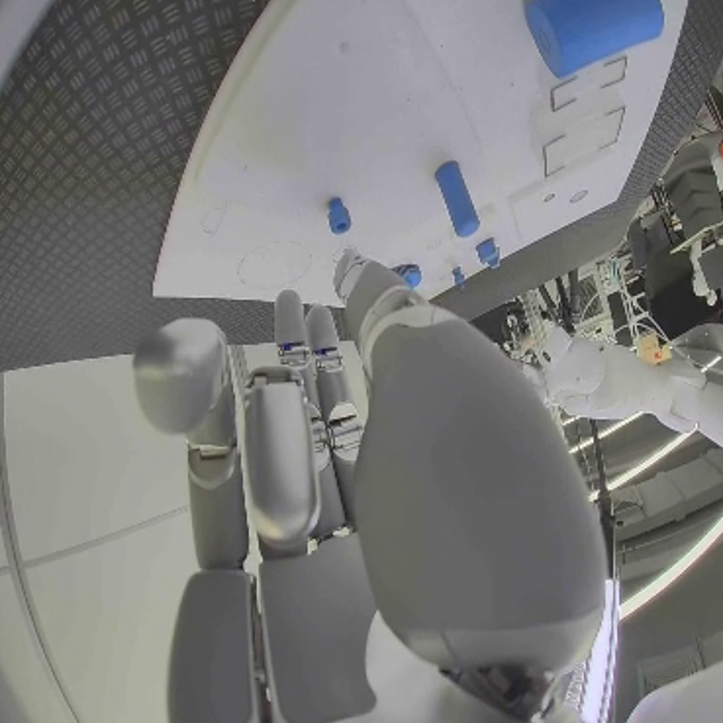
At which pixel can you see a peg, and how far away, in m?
(459,196), 0.138 m

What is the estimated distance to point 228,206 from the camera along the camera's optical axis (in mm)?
137

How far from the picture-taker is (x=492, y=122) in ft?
0.410

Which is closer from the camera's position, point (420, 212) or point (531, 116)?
point (531, 116)

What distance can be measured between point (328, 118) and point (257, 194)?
0.182ft

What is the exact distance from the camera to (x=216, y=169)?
0.364 ft

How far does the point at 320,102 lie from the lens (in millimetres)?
98

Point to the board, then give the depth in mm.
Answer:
(386, 79), 93 mm

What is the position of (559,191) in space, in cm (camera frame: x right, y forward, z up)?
(19.4, 19.8, 14.2)

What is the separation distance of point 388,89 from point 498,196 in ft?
0.487

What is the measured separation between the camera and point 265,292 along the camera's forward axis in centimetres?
25.1

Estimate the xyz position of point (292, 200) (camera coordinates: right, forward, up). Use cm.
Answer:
(-4.4, 15.2, 7.9)

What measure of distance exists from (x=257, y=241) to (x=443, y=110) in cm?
13.9

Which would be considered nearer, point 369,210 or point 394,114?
point 394,114

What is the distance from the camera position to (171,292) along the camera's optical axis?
19.2 cm

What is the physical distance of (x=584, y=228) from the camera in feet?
0.999

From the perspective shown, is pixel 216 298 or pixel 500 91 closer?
pixel 500 91

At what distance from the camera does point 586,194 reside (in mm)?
207

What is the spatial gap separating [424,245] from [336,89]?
180mm
